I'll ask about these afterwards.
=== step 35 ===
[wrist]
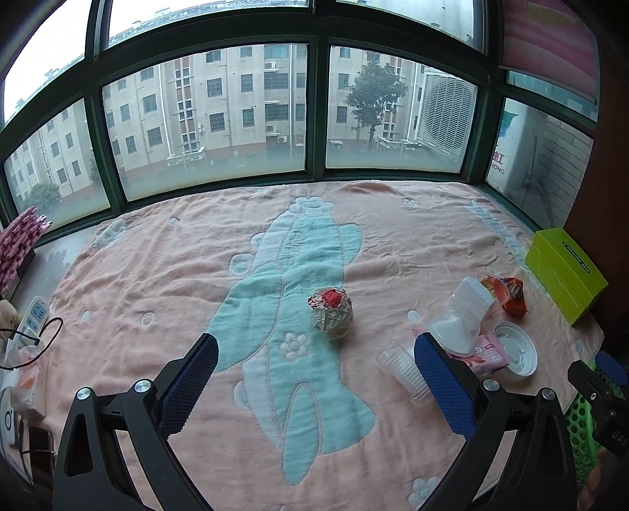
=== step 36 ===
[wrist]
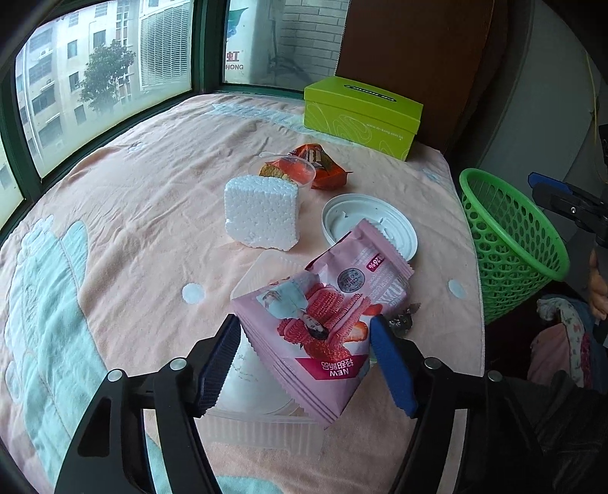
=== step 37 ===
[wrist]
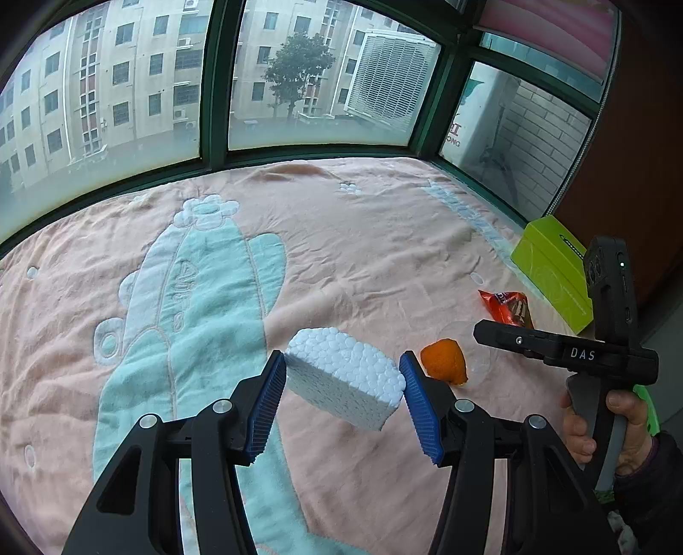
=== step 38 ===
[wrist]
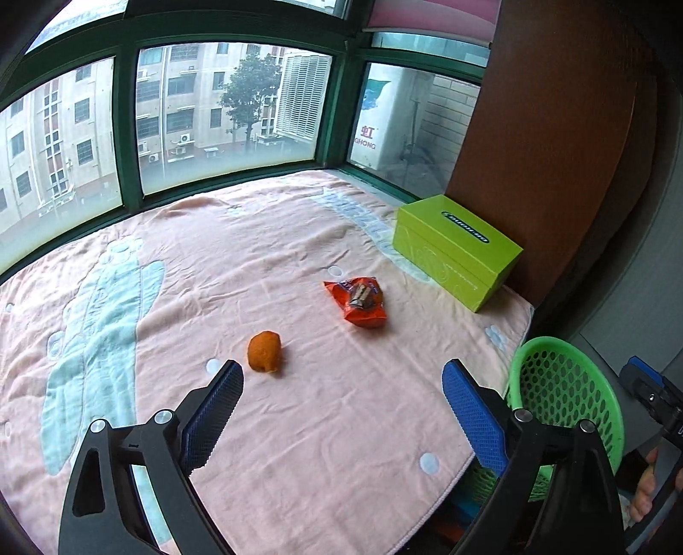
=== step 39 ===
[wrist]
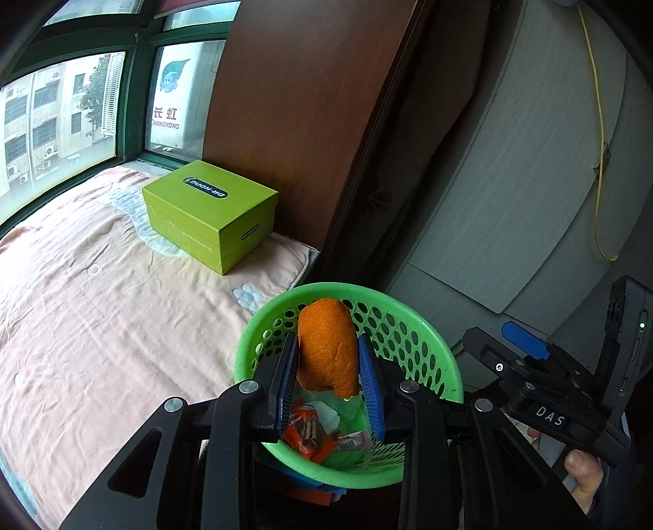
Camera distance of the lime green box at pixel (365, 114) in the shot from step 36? 0.331 m
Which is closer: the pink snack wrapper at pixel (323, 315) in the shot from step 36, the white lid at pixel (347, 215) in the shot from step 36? The pink snack wrapper
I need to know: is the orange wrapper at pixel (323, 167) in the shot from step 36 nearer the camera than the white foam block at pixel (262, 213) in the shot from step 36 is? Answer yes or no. No
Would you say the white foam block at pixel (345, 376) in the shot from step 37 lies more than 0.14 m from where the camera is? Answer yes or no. No
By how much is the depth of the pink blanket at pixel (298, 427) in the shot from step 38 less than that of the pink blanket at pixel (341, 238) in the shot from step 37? 0.117 m
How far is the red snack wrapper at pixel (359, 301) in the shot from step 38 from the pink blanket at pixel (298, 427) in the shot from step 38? 0.168 m
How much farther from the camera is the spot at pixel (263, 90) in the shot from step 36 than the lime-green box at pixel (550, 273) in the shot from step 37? 0.234 m
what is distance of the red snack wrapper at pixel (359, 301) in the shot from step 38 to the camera 0.327 m
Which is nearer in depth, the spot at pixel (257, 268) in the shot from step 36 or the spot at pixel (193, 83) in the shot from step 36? The spot at pixel (257, 268) in the shot from step 36
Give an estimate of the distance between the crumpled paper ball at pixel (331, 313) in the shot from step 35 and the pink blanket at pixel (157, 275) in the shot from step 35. 0.309 m
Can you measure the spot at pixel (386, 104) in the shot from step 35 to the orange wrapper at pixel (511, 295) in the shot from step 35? 0.595 m
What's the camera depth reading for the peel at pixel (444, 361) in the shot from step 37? 0.229 m
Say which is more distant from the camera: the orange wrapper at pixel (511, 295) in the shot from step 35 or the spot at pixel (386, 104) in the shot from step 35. The spot at pixel (386, 104) in the shot from step 35
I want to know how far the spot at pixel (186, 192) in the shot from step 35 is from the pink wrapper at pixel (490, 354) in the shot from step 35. 0.741 m
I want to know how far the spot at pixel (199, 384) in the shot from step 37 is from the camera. 0.184 m
